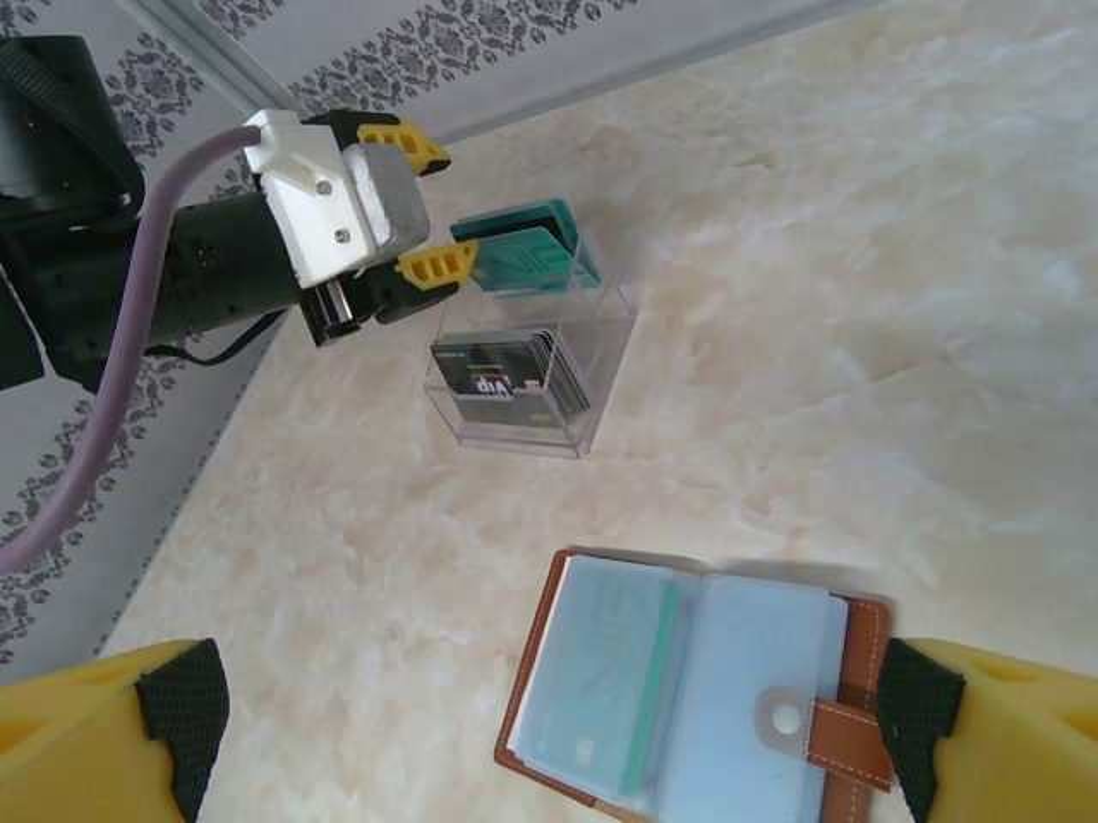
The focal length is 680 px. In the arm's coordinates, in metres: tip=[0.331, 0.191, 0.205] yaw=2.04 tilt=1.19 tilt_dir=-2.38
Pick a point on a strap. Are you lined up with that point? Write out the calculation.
Strap: pixel (24, 72)
Where the gripper would land, going straight down: (897, 811)
Error right in the picture ≈ -0.160 m
Error up in the picture ≈ 0.212 m
Picture right, in the arm's axes = (cos(yaw), sin(yaw)) = (cos(2.04), sin(2.04)) = (-0.452, 0.892)
Picture up, in the arm's axes = (-sin(yaw), cos(yaw)) = (-0.892, -0.452)
Move = error right × picture right + error up × picture up = -0.160 × (-0.452, 0.892) + 0.212 × (-0.892, -0.452) = (-0.117, -0.239) m
Goal = tip + move = (0.331, 0.191) + (-0.117, -0.239) = (0.214, -0.048) m
Length of the move = √((-0.117)² + (-0.239)²) = 0.266 m
Lined up (within 0.02 m)? 0.266 ≥ 0.02, so no
